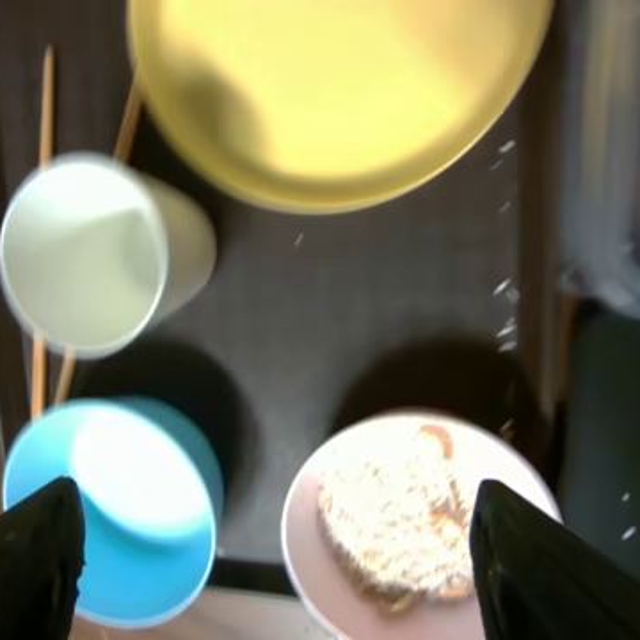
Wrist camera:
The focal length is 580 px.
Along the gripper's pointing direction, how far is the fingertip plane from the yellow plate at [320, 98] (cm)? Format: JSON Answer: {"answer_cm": 22.2}
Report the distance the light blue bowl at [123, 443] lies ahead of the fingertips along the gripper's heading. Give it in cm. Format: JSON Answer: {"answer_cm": 19.6}
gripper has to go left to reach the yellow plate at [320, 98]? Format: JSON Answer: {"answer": false}
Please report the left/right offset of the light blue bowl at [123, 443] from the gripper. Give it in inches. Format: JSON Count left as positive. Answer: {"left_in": 3.3}
